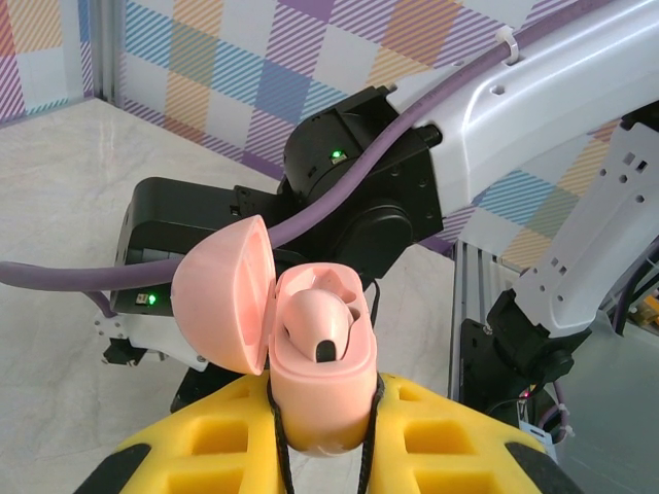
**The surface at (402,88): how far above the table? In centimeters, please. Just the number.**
31.3

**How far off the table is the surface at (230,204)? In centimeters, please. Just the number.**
24.2

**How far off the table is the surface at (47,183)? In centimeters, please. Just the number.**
0.0

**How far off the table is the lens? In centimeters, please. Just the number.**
36.5

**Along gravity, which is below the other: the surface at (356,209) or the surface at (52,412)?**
surface at (52,412)

